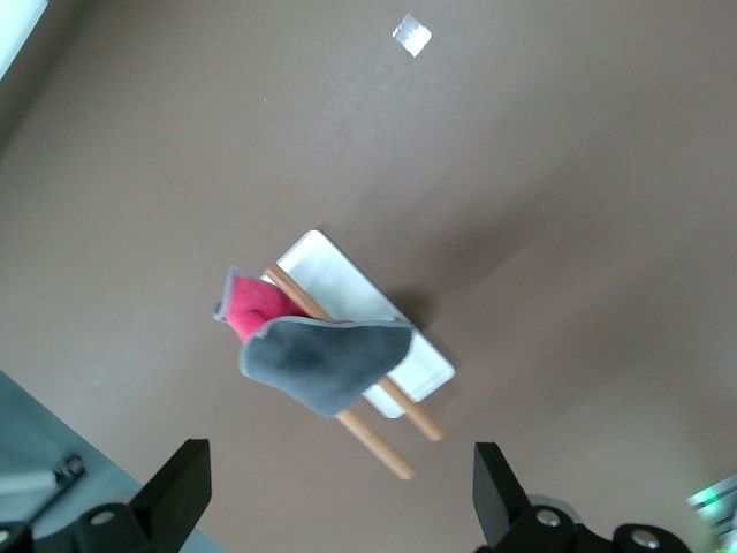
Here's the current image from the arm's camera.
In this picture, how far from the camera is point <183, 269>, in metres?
0.539 metres.

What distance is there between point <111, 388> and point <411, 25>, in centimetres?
58.5 centimetres.

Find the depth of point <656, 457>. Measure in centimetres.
54.8 centimetres.

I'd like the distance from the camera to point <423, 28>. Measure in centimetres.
43.3 centimetres.

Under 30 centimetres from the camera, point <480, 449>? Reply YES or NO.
YES.

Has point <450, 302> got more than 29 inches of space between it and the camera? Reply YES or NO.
NO.

